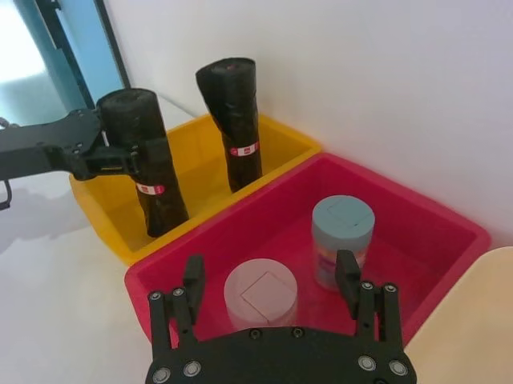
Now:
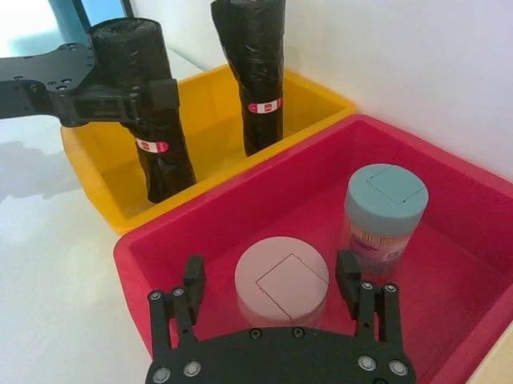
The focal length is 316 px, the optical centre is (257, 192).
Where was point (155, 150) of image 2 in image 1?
[153, 192]
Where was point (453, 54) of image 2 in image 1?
[388, 106]
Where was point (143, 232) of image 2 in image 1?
[147, 262]
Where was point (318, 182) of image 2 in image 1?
[293, 211]
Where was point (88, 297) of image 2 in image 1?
[98, 323]
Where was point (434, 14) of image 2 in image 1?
[371, 76]
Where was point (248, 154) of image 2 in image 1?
[232, 191]
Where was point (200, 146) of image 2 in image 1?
[190, 184]
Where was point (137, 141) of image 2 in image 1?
[137, 185]
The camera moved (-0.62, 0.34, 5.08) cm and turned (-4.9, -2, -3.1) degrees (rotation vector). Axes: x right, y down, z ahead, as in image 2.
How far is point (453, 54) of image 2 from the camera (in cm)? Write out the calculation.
Same point in image 1: (388, 106)
Lens distortion: small
With the camera's turn undone = (388, 106) rotated by (4.9, 2, 3.1) degrees = (410, 83)
Disparity in x = 410 - 453 = -43 px
Pixels from centre = 410 - 257 = 153 px
Depth = (focal length * move right - pixels from centre * move ahead) / disparity = (316 * (-0.62) - 153 * 5.08) / (-43) = (-195.92 - 777.24) / (-43) = -973.16 / (-43) = 22.6 cm
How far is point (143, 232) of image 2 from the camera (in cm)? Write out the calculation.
Same point in image 1: (147, 262)
Lens distortion: small
With the camera's turn undone = (147, 262) rotated by (4.9, 2, 3.1) degrees = (158, 228)
Disparity in x = 158 - 143 = 15 px
Pixels from centre = 158 - 257 = -99 px
Depth = (focal length * move right - pixels from centre * move ahead) / disparity = (316 * (-0.62) - (-99) * 5.08) / 15 = (-195.92 - (-502.92)) / 15 = 307 / 15 = 20.5 cm
